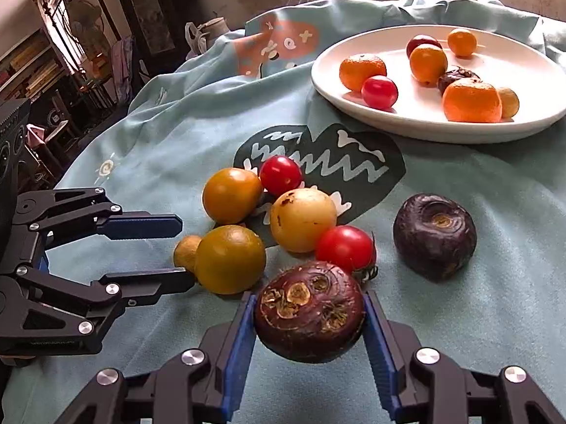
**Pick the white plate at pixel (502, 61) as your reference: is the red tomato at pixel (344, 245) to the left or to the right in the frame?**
left

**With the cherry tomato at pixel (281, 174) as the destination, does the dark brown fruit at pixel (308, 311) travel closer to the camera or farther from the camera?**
farther

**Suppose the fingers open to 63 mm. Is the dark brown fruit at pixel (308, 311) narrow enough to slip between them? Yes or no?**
yes

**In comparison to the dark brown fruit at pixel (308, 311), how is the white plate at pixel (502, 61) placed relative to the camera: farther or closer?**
farther

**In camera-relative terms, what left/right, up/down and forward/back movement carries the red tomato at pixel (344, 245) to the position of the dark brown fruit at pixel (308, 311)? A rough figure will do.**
left 17 mm, down 20 mm, back 41 mm

